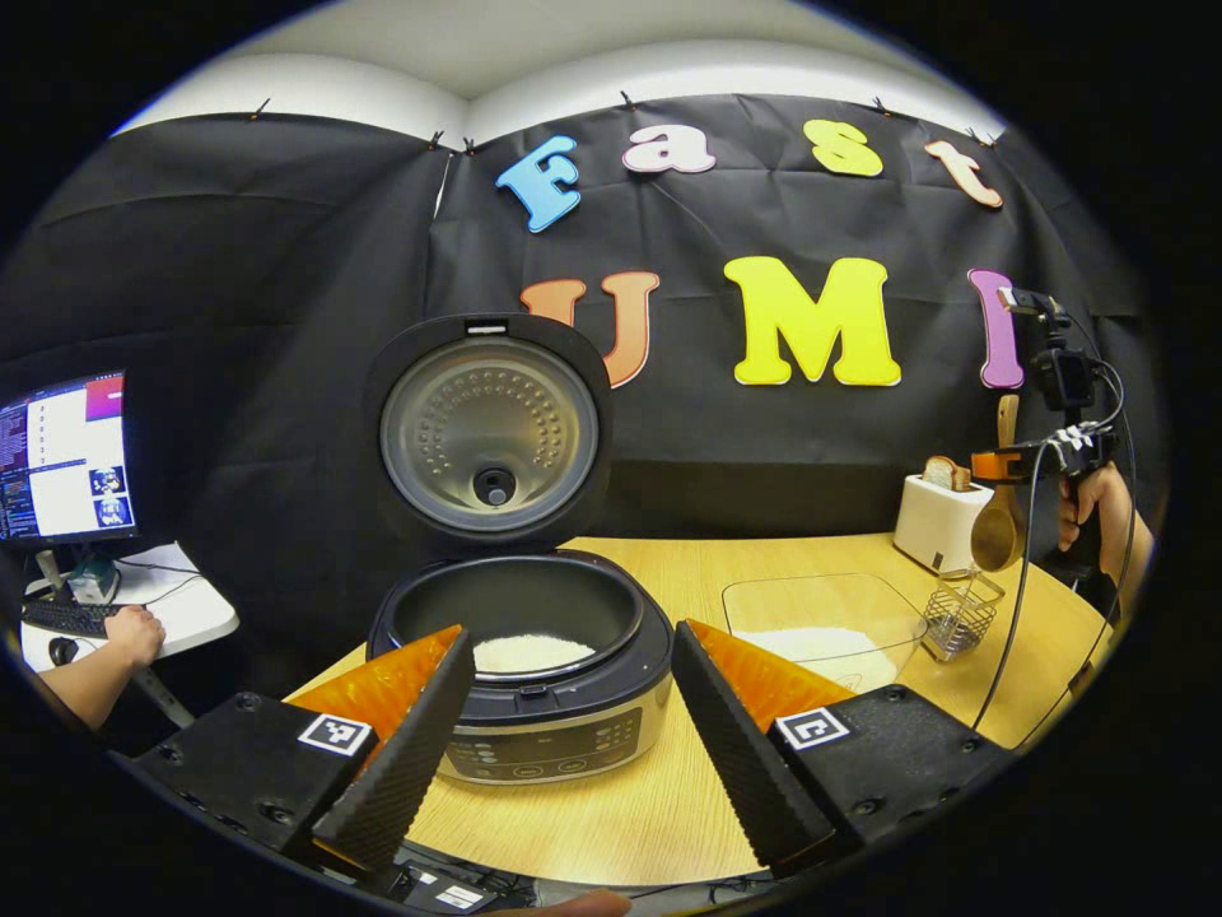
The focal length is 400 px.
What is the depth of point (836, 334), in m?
0.58
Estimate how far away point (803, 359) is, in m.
0.63
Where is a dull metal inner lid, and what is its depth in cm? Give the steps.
Location: (486, 431)
Opposite edges: (379, 433), (597, 433)
Span in the image = 597 - 379 = 218 px
True span ~ 19.3 cm
Depth = focal length * true span / span in the image = 400 * 19.3 / 218 = 35.4 cm
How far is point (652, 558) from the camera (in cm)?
69.7
